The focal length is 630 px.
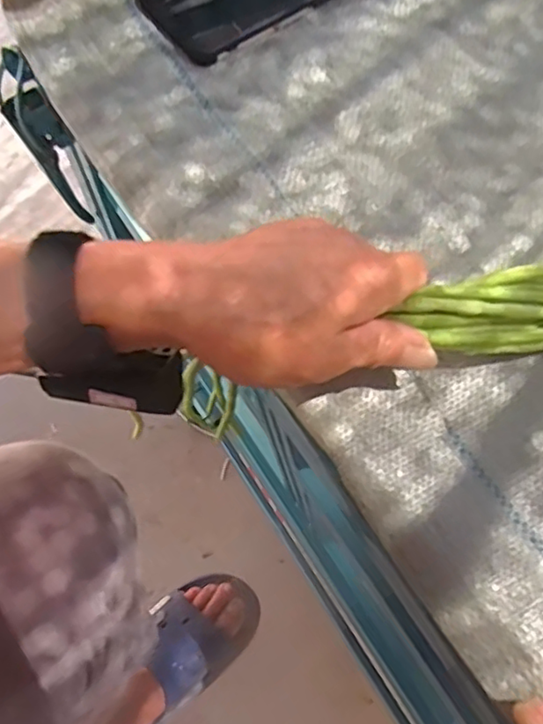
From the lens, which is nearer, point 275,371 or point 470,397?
point 275,371

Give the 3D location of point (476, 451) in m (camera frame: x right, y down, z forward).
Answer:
(0.111, 0.051, 0.337)

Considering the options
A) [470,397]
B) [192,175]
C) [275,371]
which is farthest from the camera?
[192,175]

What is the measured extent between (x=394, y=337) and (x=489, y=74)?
25.7 cm

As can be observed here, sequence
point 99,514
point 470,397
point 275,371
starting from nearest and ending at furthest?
point 275,371 → point 99,514 → point 470,397

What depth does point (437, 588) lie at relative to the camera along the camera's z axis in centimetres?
30.9

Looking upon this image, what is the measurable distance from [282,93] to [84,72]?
133 mm

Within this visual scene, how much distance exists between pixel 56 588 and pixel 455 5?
0.480 m

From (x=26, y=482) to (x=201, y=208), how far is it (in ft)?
0.640

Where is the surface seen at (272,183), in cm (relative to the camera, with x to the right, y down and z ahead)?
(0.1, -10.9, 41.0)

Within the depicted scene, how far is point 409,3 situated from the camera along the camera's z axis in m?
0.490

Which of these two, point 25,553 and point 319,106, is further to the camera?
point 319,106

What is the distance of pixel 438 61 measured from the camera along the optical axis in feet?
1.530

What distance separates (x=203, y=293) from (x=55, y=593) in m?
0.159

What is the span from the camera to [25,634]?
29.1cm

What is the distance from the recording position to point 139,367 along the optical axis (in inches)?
12.61

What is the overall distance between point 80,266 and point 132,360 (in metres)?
0.066

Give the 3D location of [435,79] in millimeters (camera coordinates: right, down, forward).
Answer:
(114, -192, 458)

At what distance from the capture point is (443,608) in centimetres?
30.6

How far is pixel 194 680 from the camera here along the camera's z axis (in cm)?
64.6

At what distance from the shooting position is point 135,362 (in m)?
0.319

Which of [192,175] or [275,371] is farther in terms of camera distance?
[192,175]

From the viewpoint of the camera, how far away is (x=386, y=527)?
0.323 metres
